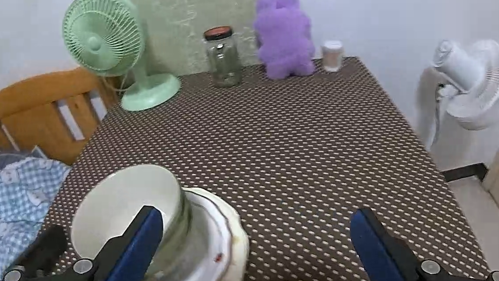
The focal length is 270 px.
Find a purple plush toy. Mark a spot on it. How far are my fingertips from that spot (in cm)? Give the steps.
Where the fingertips would meet: at (258, 212), depth ≈ 12.9 cm
Purple plush toy: at (280, 25), depth ≈ 61.3 cm
Ahead = object depth − fingertip depth = 61.3 − 12.9 = 48.4 cm
Right of the fingertips ≈ 5.9 cm
Down from the fingertips ≈ -30.1 cm
Distance = √(ahead² + right² + down²) = √(48.4² + 5.9² + (-30.1)²) = 57.3 cm
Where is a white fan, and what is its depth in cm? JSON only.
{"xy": [477, 87], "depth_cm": 56.5}
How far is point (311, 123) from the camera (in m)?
0.515
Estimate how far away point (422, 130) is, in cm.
93.6
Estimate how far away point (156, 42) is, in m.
0.711
